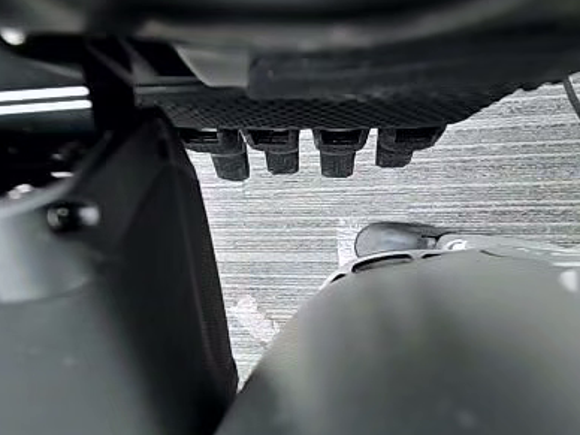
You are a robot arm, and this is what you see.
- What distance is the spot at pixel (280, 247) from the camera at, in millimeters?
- Approx. 672 mm.
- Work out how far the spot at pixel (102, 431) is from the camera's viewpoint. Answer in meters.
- Approx. 0.061 m.
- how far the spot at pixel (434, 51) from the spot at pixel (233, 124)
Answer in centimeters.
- Approx. 4.8 cm.
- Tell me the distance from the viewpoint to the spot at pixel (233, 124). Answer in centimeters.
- Approx. 9.5 cm.
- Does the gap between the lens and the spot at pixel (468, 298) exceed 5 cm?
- Yes.
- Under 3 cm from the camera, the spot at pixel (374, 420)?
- No.
